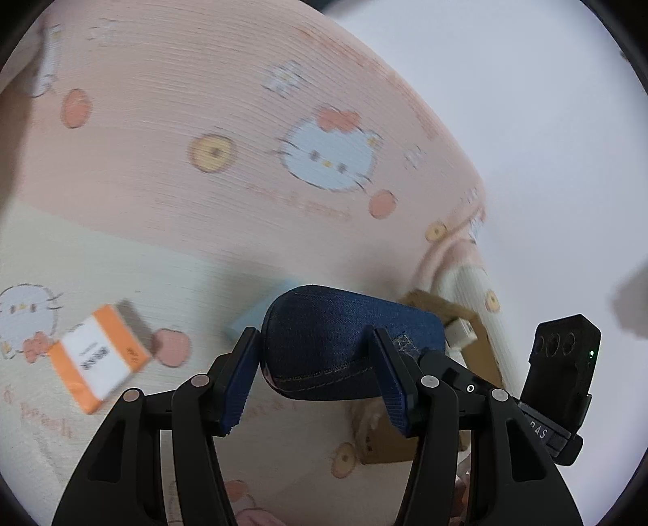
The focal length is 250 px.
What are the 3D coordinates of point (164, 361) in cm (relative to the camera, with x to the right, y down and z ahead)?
(-20.1, 11.7, 25.8)

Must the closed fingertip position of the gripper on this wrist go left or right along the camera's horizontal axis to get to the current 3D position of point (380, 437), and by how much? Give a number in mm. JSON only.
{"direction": "right", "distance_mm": 93}

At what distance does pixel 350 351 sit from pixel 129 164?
1.288ft

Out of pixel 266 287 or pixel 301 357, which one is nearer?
pixel 301 357

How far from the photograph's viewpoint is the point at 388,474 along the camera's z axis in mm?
332

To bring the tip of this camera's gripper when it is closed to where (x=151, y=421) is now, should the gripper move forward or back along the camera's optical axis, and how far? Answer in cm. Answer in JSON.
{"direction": "back", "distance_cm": 7.0}

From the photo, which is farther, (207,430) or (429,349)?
(429,349)

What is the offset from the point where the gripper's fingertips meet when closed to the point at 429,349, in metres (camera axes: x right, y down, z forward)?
(0.084, 0.027, 0.041)

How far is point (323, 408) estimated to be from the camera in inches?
14.13

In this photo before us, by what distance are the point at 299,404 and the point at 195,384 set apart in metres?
0.312

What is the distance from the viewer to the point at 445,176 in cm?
51.4

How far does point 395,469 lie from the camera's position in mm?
347

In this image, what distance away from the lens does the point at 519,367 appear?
0.411 meters

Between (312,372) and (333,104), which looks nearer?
(312,372)

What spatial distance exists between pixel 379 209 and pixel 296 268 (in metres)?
0.212

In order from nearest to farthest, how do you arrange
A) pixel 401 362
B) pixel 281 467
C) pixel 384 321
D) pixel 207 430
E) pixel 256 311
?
pixel 207 430, pixel 401 362, pixel 384 321, pixel 281 467, pixel 256 311

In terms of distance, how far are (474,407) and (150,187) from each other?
42.3cm

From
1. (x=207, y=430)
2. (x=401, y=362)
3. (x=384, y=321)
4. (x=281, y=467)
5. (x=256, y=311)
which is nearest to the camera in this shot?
(x=207, y=430)

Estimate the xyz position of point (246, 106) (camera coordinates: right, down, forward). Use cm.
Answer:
(-10.8, -23.8, 29.4)

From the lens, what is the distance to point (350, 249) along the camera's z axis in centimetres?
52.9

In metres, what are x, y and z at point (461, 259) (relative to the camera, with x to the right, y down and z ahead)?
(0.363, -0.027, 0.573)

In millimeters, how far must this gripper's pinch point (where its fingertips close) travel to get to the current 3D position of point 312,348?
11

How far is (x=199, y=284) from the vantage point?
0.348 meters

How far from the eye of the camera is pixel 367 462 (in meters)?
0.321

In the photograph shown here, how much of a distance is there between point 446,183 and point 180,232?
582 mm

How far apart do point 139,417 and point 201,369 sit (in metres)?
0.264

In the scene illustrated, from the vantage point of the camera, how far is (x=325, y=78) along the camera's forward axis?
12.03 inches
